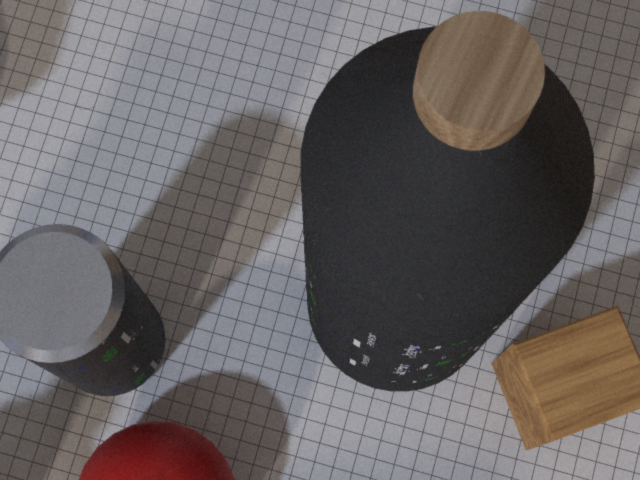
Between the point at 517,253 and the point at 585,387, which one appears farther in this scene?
the point at 585,387

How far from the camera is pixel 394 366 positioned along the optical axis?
1.620ft

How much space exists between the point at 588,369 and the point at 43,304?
22.7 centimetres

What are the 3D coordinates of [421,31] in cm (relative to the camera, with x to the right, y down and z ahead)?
(3.0, -6.2, 36.8)

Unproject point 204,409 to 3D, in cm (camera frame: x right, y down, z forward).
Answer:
(-5.5, 8.0, 58.1)

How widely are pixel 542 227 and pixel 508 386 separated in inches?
9.15

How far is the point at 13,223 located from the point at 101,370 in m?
0.134

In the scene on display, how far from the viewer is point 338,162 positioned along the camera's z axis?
34.6cm

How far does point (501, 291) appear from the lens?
1.162 ft

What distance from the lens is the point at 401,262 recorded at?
0.345 meters

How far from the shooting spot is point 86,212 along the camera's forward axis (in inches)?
23.74

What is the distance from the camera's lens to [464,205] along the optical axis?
0.323m

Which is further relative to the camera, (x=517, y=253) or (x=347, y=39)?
(x=347, y=39)

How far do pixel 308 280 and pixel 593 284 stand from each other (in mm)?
178

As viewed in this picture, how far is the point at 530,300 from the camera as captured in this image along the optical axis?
593 mm

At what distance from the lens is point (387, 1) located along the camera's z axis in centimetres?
62.8

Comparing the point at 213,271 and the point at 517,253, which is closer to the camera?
the point at 517,253
